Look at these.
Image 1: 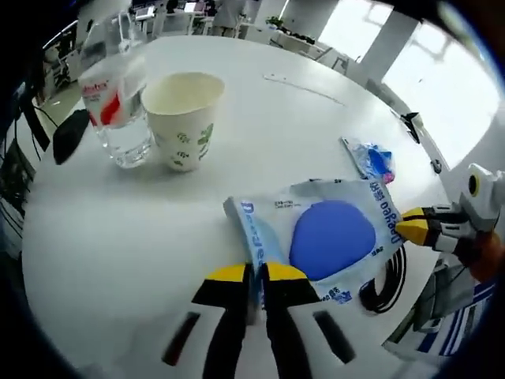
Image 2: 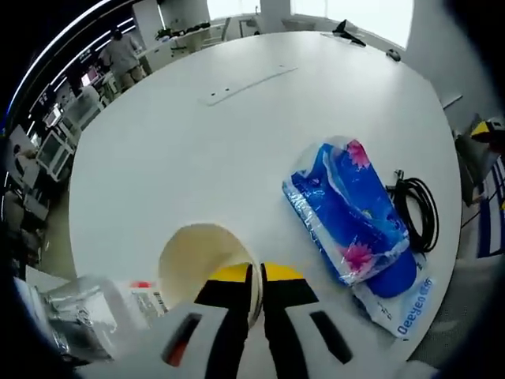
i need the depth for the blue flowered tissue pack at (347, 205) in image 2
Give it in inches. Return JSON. {"value_in": 5}
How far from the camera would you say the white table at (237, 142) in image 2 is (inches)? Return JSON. {"value_in": 9}
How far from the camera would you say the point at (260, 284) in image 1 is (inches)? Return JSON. {"value_in": 4}
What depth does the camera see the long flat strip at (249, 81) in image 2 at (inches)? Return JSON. {"value_in": 13}
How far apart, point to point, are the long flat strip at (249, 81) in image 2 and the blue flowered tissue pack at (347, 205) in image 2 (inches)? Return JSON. {"value_in": 14}
